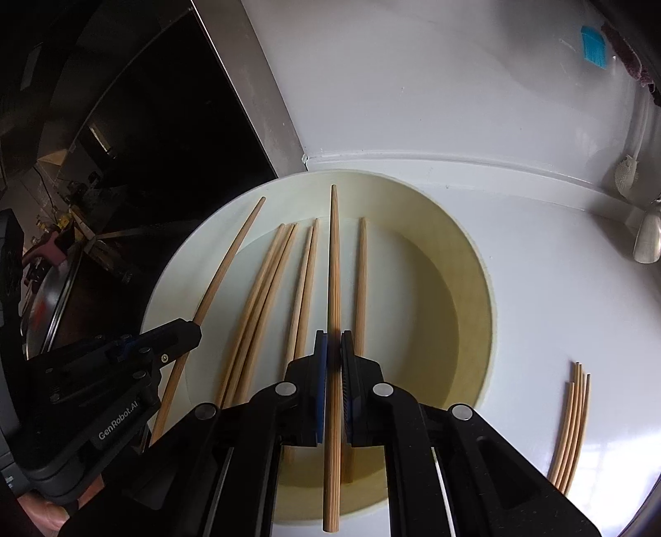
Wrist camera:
**Question:** How far away does the spot at (282, 486) sit from the point where this was shot?
**Answer:** Approx. 14.1 cm

**Question:** How far back from the spot at (337, 440) is the spot at (383, 363) along the optical axis?
**Answer:** Approx. 8.3 cm

**Question:** Depth to the spot at (310, 295), please.
**Answer:** Approx. 22.7 cm

